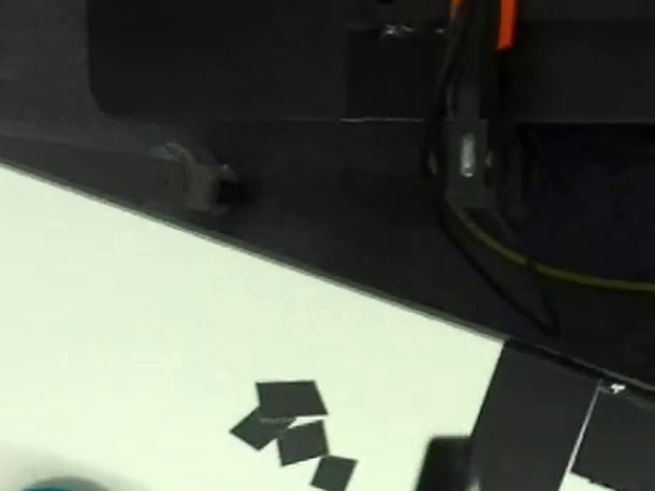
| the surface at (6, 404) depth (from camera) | 0.579 m |
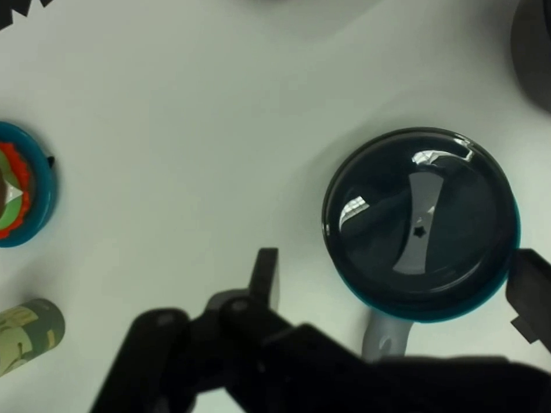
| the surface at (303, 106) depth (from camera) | 0.289 m |
